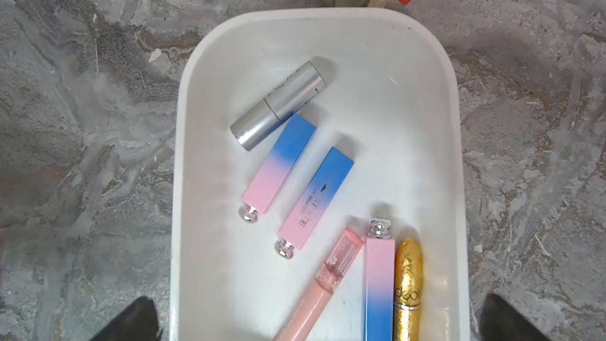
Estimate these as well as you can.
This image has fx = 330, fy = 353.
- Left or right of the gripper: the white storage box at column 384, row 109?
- Right.
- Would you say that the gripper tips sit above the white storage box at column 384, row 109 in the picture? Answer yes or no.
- No.
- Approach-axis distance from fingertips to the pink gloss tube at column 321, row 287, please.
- 10.1 cm.
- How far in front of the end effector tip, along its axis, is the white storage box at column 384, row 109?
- 17.5 cm.
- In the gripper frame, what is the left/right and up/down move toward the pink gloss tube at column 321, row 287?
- Left 0.2 cm; down 11.3 cm.
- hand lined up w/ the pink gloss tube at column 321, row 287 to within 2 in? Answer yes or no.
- No.
